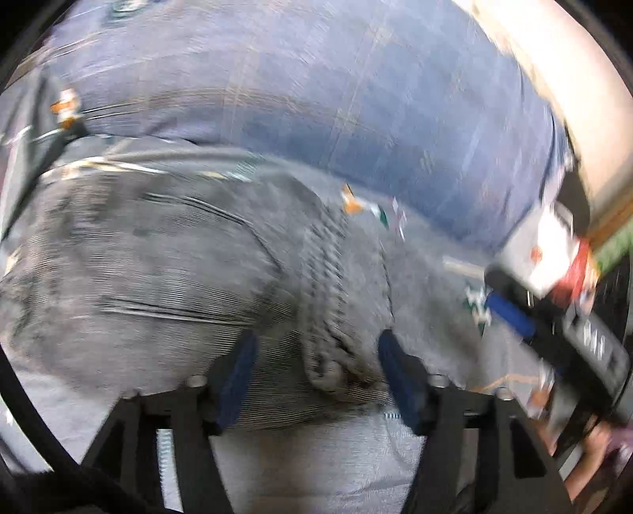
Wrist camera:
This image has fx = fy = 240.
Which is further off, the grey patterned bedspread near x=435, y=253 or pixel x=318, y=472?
The grey patterned bedspread near x=435, y=253.
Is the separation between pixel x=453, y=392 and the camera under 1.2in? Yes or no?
No.
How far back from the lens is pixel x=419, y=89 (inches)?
11.5in.
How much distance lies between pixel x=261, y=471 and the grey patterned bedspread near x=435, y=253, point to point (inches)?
15.8in.
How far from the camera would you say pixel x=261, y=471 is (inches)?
4.9in.
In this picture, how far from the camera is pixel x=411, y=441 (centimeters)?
17.7cm.
